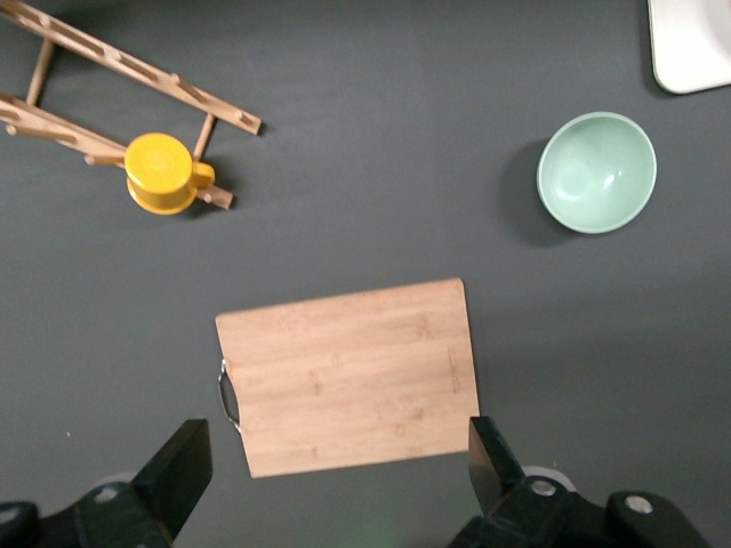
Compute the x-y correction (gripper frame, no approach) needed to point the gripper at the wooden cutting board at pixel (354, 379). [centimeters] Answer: left 1.0, down 11.1
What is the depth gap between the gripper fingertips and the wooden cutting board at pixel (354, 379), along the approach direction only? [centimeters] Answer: 42.4
